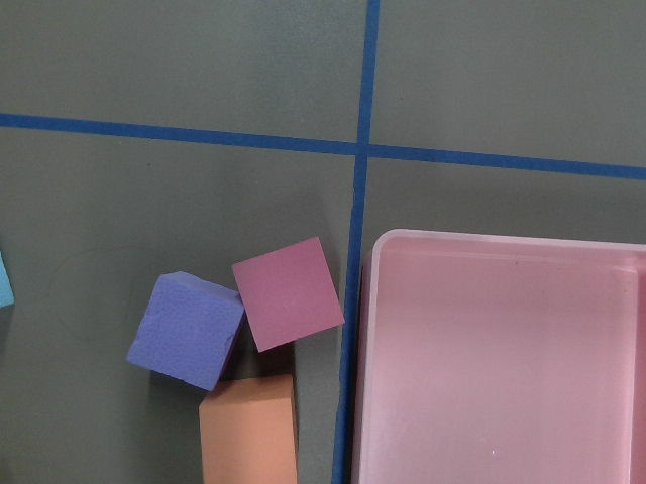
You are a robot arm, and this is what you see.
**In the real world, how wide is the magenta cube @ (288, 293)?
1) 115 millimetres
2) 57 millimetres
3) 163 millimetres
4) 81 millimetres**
2)

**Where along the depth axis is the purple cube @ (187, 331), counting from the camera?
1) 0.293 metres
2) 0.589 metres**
1)

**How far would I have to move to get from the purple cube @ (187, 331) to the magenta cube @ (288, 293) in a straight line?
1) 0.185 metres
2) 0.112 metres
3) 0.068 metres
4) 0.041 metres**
3)

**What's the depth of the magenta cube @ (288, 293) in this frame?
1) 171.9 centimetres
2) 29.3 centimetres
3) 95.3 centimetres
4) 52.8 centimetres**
2)

